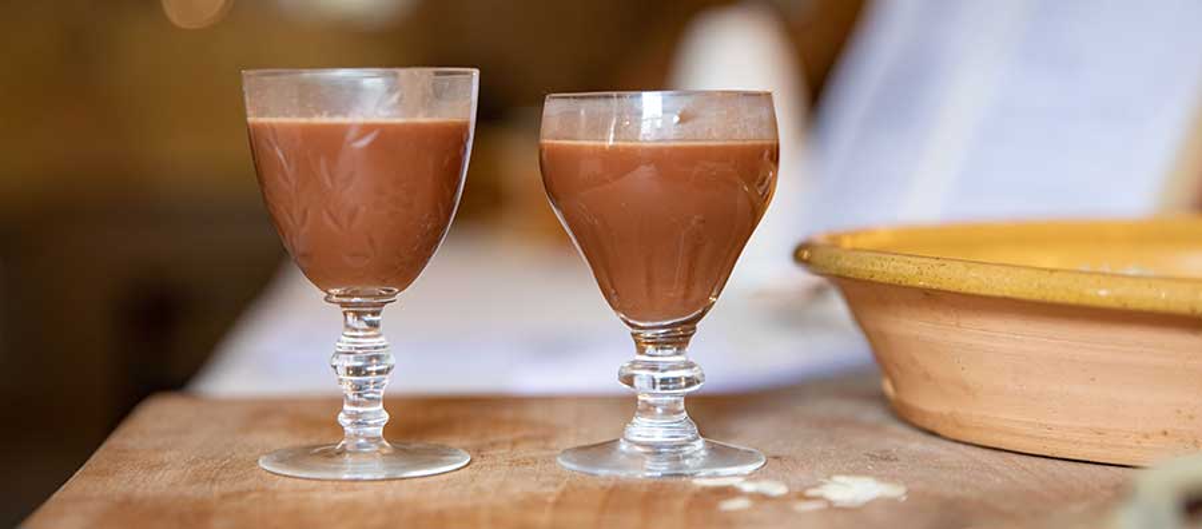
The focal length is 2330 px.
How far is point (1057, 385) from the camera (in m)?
0.707
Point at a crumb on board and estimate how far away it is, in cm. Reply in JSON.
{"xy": [855, 490], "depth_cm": 68.6}
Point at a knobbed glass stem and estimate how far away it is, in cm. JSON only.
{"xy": [363, 409], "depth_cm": 73.0}
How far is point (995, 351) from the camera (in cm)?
71.3
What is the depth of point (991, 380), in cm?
72.2
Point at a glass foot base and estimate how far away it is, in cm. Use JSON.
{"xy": [363, 461], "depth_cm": 71.9}
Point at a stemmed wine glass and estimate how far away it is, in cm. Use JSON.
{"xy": [362, 225], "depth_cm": 70.8}
